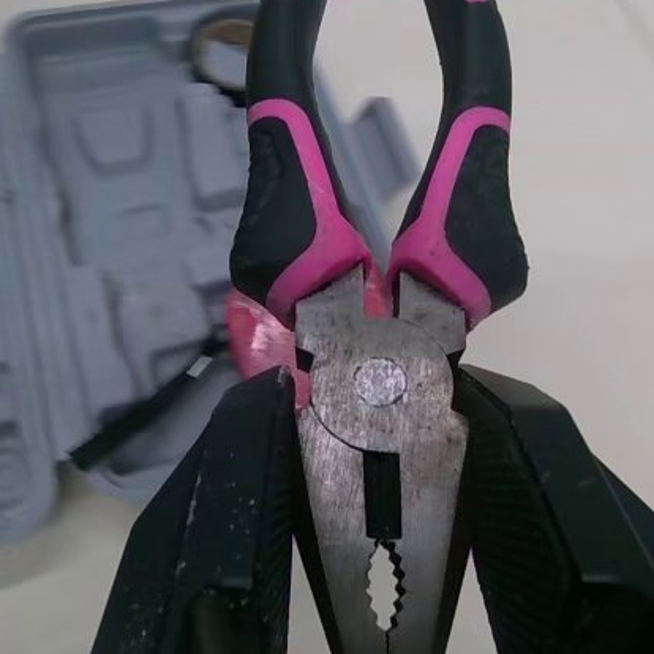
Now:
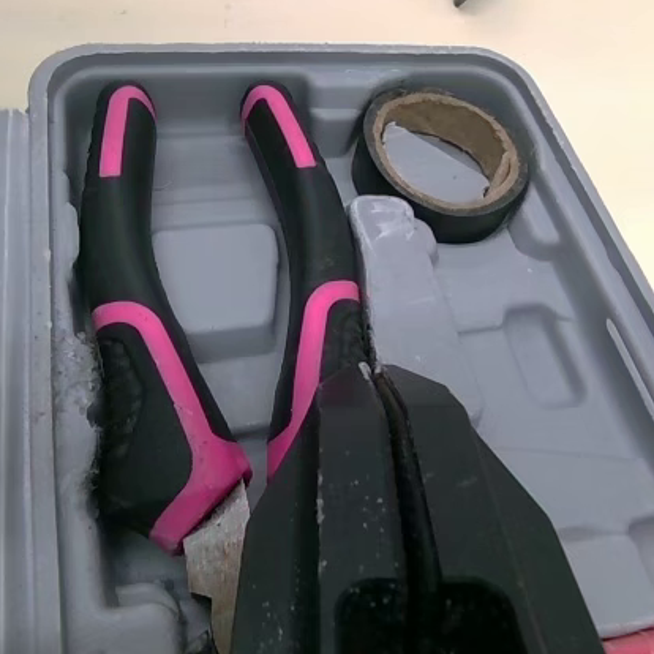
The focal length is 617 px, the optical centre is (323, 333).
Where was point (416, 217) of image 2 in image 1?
[223, 93]
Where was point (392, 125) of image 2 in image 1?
[211, 40]
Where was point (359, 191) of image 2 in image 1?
[194, 82]
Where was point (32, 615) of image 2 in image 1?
[44, 272]
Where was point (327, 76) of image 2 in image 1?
[169, 15]
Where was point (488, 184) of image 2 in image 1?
hidden
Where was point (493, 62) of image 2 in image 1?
out of view
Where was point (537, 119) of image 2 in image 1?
hidden
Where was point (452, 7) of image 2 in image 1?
out of view
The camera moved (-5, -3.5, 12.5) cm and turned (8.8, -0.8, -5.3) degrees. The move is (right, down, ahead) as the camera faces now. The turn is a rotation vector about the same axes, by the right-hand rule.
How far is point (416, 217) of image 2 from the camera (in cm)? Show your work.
Same point in image 1: (223, 93)
Lens distortion: small
Corrected for the turn = (223, 93) rotated by (-8.8, 0.8, 5.3) degrees = (253, 190)
Parallax in x = 253 - 416 = -163 px
Pixels from centre = 253 - 323 = -70 px
Depth = (focal length * move right - pixels from centre * move ahead) / parallax = (617 * (-5) - (-70) * 12.5) / (-163) = (-3085 - (-875)) / (-163) = -2210 / (-163) = 13.6 cm
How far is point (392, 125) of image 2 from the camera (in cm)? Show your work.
Same point in image 1: (211, 40)
Lens distortion: small
Corrected for the turn = (211, 40) rotated by (-8.8, 0.8, 5.3) degrees = (248, 141)
Parallax in x = 248 - 392 = -144 px
Pixels from centre = 248 - 323 = -75 px
Depth = (focal length * move right - pixels from centre * move ahead) / parallax = (617 * (-5) - (-75) * 12.5) / (-144) = (-3085 - (-937.5)) / (-144) = -2147.5 / (-144) = 14.9 cm
